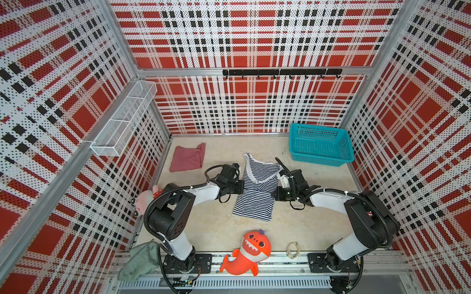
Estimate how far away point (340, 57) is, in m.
0.876
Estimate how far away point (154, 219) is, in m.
0.478
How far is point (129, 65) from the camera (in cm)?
86.3
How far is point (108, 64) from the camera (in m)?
0.745
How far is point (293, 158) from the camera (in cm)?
107.8
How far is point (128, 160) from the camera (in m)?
0.867
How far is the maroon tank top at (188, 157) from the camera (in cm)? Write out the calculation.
Actual size ≈ 20.1 cm
Opposite edges: (171, 159), (204, 155)
Size in the image = √((204 - 171)² + (159 - 155)²) = 33 px
Focal length ≈ 180 px
Depth = focal length × actual size / size in the image = 180 × 20.1 / 33 = 109.6 cm
